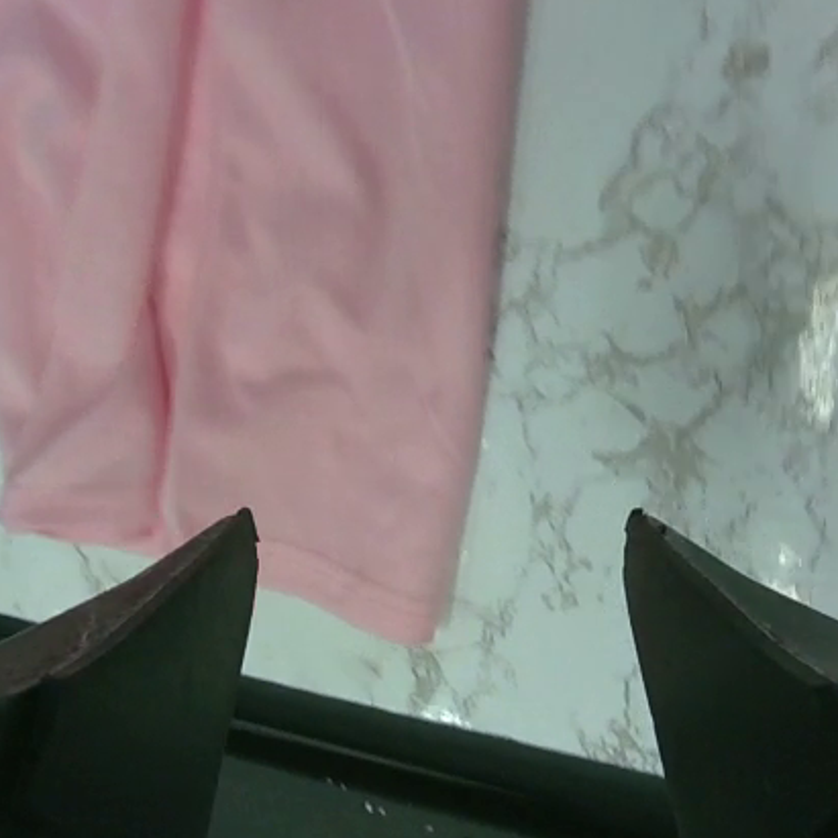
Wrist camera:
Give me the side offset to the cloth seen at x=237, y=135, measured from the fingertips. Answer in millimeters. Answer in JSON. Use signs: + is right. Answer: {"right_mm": -68}
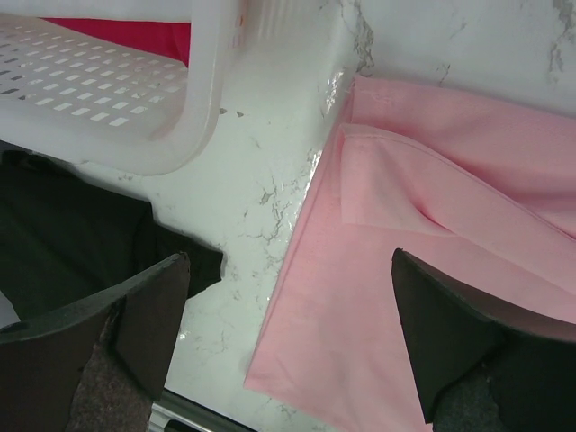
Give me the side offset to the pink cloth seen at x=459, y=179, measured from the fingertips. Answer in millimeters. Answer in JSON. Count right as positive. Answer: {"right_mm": 101}
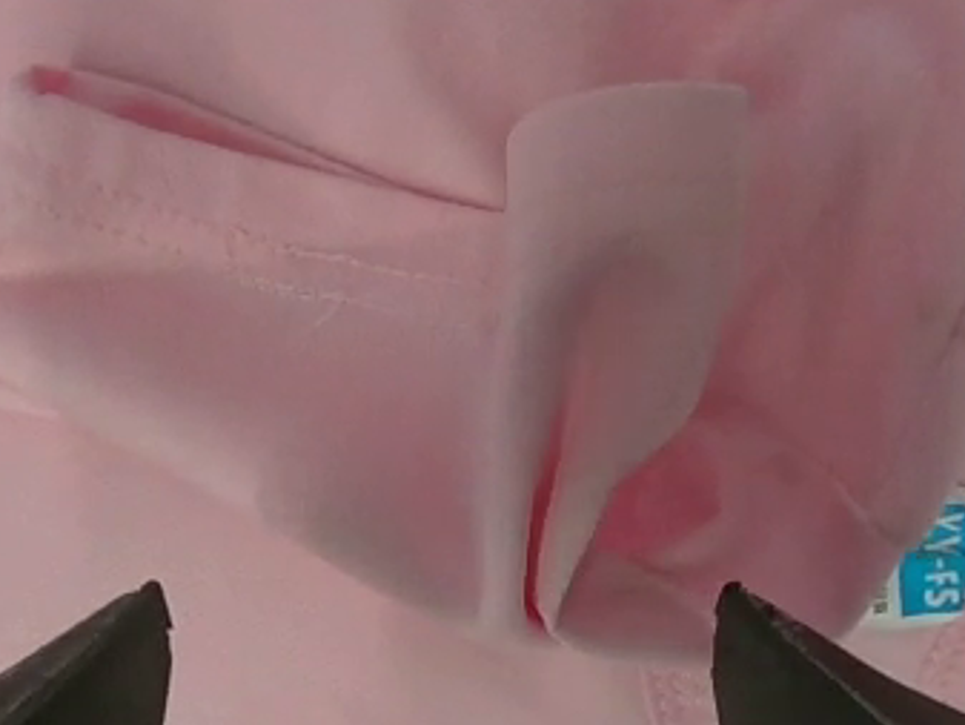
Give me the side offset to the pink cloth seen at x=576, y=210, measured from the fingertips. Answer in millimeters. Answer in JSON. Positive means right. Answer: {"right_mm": 19}
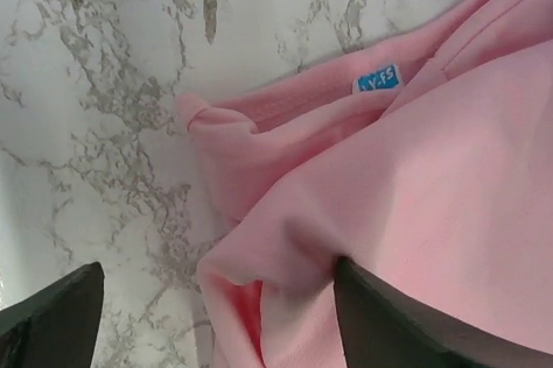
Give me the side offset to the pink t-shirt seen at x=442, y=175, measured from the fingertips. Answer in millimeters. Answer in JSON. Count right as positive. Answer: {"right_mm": 82}
